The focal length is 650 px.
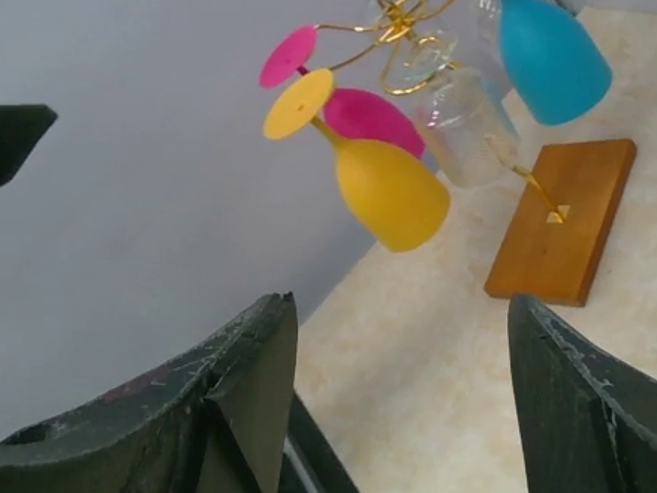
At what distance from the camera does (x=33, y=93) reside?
0.77 metres

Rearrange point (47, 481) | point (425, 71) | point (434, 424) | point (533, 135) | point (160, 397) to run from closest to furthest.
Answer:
point (47, 481)
point (160, 397)
point (425, 71)
point (434, 424)
point (533, 135)

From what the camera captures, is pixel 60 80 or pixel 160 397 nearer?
pixel 160 397

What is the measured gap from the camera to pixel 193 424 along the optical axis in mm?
85

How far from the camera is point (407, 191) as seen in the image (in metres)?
0.56

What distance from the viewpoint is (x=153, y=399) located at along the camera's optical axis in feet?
0.29

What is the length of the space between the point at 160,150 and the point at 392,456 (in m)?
0.46

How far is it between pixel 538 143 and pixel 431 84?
401mm

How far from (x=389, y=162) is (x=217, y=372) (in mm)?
481

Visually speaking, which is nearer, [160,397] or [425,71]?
[160,397]

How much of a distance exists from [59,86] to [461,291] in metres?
0.52

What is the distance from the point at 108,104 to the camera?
0.80 m

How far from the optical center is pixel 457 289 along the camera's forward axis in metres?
0.78

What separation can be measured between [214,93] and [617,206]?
1.670ft

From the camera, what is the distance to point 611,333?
0.60 meters

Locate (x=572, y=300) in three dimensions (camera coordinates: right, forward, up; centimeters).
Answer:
(25.0, 63.8, -5.5)

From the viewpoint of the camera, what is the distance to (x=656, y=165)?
0.67 meters

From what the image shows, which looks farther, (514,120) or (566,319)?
(514,120)

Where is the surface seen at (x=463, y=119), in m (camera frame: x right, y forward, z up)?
(0.100, 0.467, 0.094)

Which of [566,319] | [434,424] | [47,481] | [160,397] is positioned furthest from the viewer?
[434,424]

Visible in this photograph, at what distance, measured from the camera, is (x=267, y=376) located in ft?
0.40

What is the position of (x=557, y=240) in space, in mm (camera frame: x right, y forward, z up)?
(253, 686, 6)

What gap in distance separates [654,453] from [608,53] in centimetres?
89.5
